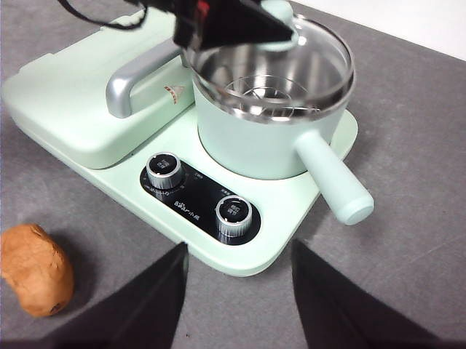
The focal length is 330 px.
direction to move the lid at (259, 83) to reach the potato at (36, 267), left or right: left
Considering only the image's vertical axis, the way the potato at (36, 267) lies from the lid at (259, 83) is down.
